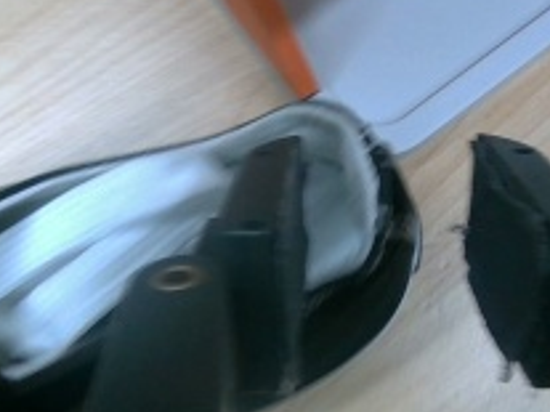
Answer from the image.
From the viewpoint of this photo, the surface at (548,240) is 7.7 cm away.
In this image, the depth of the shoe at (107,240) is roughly 17.1 cm.
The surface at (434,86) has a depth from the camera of 17.8 cm.
